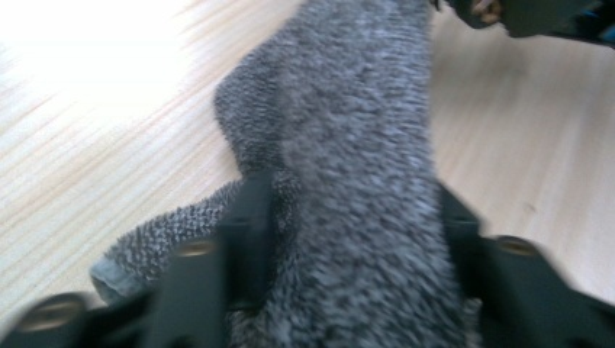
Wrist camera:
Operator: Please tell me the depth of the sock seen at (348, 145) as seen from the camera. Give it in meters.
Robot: 0.087
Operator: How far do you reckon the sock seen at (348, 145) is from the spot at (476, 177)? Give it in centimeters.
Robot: 10.1
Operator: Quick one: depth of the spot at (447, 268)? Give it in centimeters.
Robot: 7.1
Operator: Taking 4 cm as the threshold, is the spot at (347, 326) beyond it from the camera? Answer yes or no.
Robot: Yes.
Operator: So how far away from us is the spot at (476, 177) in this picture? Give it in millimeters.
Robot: 156
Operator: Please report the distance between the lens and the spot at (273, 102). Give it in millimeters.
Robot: 134
